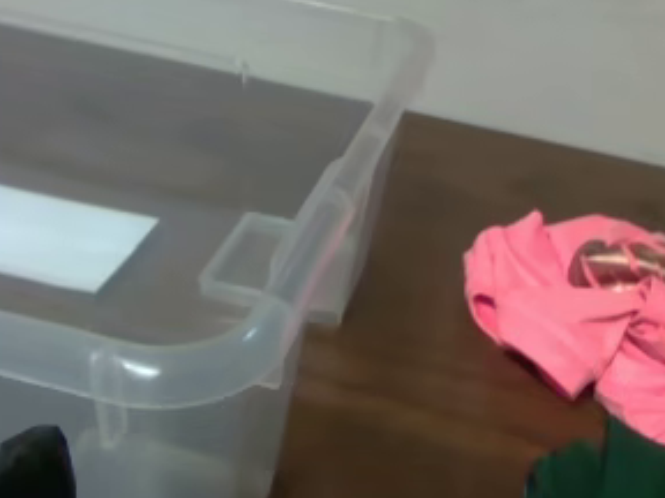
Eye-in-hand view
Input: How far does the spot at (520, 439) lie from the point of view of this shot (cm)?
Output: 33.1 cm
Input: The spot at (248, 340) is how far from the camera (cm)?
Output: 17.8 cm
Input: What is the depth value of the spot at (389, 254) (cm)?
Output: 44.6 cm
Input: What's the camera depth reading for the spot at (472, 236) (cm)?
Output: 47.0 cm
Input: From where the camera sits, does the spot at (114, 307) lie nearer than the spot at (63, 487)? Write 1 for yes and 0 for no.
Output: 0
Input: I'm wondering how far the spot at (248, 340) is from the spot at (389, 254). Give it in cm.
Output: 27.4 cm
Input: What is the distance between the camera and the spot at (541, 351) (cm)?
Output: 33.8 cm
Input: Please give distance of the spot at (541, 351) from the spot at (520, 439). Give it in cm.
Output: 4.0 cm
